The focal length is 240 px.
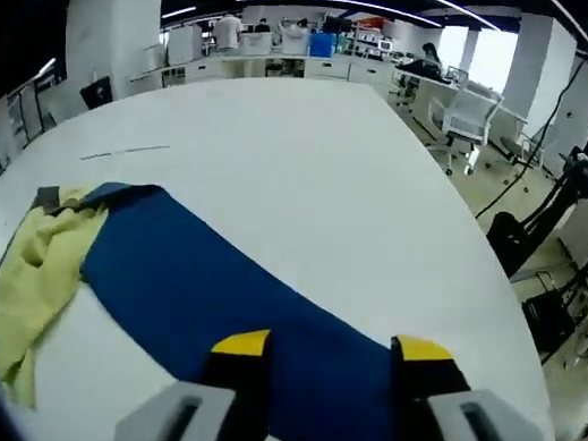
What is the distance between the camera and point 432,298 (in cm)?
15.9

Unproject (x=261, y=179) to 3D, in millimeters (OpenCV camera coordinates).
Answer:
(-39, -48, 276)

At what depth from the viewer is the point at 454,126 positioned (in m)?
1.560

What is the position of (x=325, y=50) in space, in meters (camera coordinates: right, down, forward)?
(0.228, -1.533, 1.736)

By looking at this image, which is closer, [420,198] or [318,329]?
[318,329]

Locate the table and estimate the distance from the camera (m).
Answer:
[326,174], 0.286 m

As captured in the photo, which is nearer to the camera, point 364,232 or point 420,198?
point 364,232

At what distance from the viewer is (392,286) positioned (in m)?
0.171

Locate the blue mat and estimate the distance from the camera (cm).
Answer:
[236,311], 15.3 cm

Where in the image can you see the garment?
[36, 276]

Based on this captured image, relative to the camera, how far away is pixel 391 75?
5.777 ft

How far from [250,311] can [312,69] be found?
7.063 feet

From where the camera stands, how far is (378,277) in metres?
0.177

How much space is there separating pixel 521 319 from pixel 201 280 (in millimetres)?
284

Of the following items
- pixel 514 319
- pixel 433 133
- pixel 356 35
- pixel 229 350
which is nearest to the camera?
pixel 229 350

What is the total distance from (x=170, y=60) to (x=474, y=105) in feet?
9.334

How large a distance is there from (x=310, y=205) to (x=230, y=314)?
13.4 cm

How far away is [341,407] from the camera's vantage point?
10.4 cm

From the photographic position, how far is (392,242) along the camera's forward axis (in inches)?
8.04

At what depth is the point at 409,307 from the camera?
15.5cm
